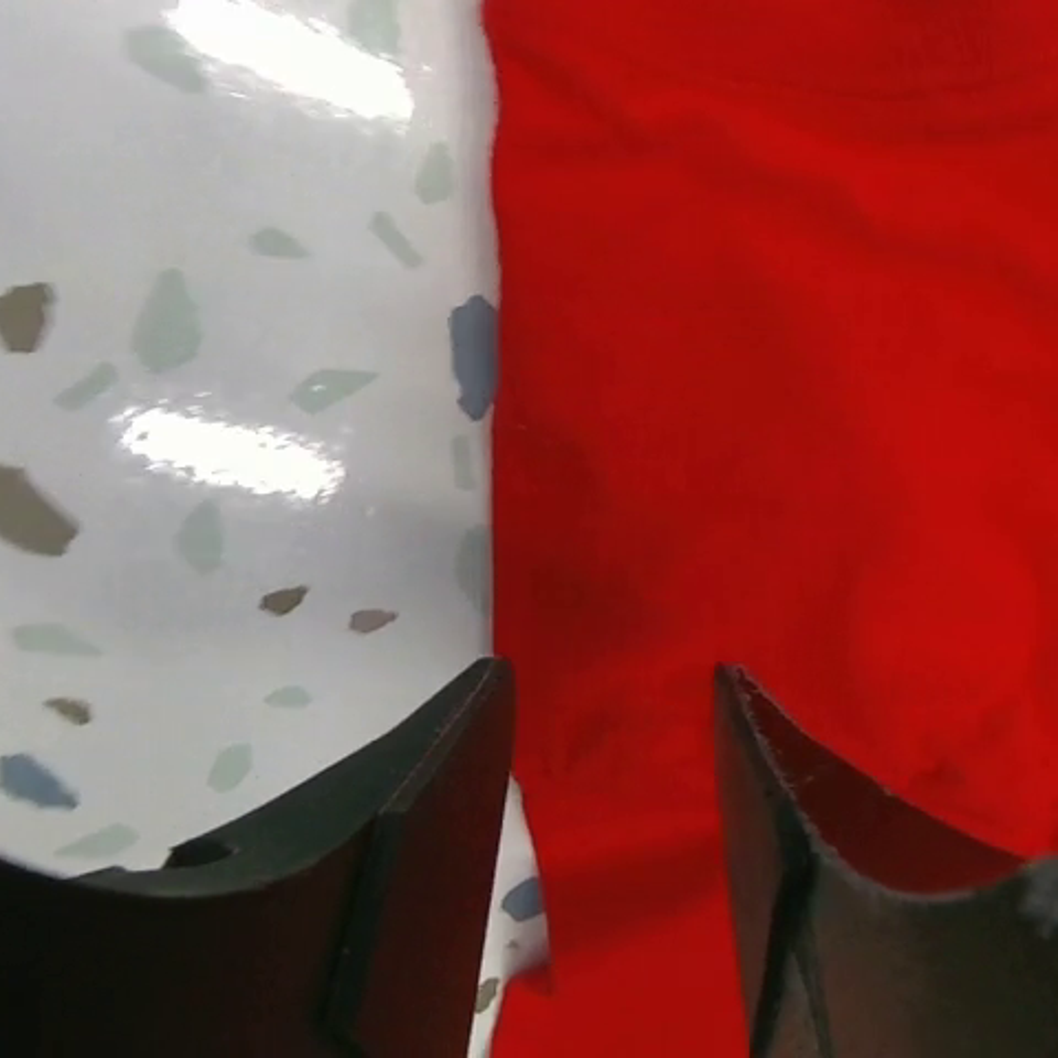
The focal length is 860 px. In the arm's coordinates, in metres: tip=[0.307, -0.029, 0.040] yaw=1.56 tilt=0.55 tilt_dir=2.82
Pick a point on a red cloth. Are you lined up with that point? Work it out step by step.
Red cloth: at (924, 320)
Where the gripper would land: (589, 612)
Gap right in the image ≈ 0.067 m
Gap up in the image ≈ 0.058 m
Image right, in the arm's axes = (cos(yaw), sin(yaw)) = (cos(1.56), sin(1.56)) = (0.011, 1.000)
Image up, in the arm's axes = (-sin(yaw), cos(yaw)) = (-1.000, 0.011)
Move = gap right × image right + gap up × image up = 0.067 × (0.011, 1.000) + 0.058 × (-1.000, 0.011) = (-0.057, 0.068) m
New position = tip + move = (0.307, -0.029) + (-0.057, 0.068) = (0.250, 0.039) m
Distance to move = √((-0.057)² + 0.068²) = 0.089 m
Lined up (within 0.02 m)? 0.089 ≥ 0.02, so no
